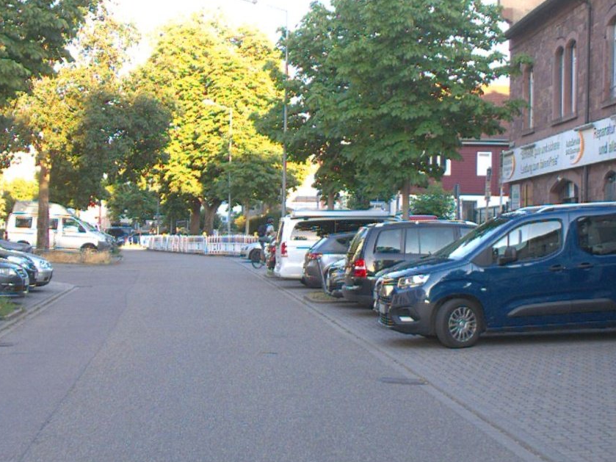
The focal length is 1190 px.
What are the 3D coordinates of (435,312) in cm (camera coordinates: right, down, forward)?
(169, 104, 1591)

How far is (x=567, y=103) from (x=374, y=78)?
1075cm

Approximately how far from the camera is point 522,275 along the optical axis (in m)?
16.0

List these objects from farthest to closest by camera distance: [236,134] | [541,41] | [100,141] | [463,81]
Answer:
[236,134] > [100,141] > [541,41] > [463,81]

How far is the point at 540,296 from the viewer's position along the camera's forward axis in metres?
16.0

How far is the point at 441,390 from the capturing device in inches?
484

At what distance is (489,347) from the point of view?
16.1m

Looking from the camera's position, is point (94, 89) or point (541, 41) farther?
point (94, 89)

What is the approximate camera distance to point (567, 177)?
112 feet

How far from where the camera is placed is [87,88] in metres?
47.3

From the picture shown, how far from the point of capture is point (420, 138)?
26161 mm

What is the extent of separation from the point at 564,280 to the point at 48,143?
34.4m

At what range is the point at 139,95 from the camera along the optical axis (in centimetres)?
4923

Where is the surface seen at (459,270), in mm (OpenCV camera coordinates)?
(2018, 504, 15942)

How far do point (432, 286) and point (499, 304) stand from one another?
93 centimetres

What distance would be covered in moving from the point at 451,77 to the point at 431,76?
0.54 meters

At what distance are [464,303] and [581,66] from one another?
1855 centimetres

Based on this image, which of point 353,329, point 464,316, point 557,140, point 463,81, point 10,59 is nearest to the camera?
point 464,316

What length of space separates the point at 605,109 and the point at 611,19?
2176mm

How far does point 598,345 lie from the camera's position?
15.7 metres

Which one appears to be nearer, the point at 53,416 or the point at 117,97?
the point at 53,416

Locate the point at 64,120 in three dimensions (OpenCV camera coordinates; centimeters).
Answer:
(-991, -429, 4778)
